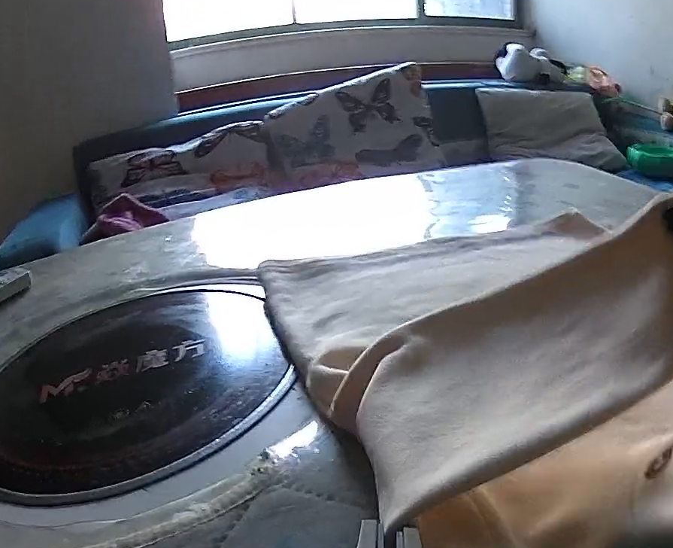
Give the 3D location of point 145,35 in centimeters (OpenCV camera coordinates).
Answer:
(-68.6, -88.5, 181.0)

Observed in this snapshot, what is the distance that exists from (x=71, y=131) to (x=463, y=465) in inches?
78.82

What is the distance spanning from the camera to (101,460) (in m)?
0.246

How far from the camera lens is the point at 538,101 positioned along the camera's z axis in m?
2.123

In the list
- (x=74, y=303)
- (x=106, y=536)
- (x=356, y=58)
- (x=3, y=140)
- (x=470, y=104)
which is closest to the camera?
(x=106, y=536)

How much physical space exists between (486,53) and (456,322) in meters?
3.014

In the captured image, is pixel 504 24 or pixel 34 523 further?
pixel 504 24

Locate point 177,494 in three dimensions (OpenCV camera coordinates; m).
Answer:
(-0.070, 0.090, 0.217)

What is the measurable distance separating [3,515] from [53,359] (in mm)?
156

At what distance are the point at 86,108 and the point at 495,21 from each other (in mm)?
2224

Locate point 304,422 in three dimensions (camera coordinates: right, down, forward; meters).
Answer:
(-0.015, 0.068, 0.253)

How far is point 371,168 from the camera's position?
6.333 ft

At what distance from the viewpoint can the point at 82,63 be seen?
5.738 feet

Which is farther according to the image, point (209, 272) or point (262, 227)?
point (262, 227)

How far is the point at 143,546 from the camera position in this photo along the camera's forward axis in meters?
0.189

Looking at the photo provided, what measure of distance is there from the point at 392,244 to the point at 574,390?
0.963 ft

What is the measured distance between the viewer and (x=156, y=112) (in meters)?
1.914

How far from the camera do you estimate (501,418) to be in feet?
0.595

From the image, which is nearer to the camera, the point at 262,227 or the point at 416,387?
the point at 416,387

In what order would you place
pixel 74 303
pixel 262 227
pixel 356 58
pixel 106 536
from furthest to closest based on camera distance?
pixel 356 58 > pixel 262 227 > pixel 74 303 > pixel 106 536

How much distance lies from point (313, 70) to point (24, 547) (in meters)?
2.663

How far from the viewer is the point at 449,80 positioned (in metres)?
2.335

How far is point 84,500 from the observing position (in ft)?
0.719
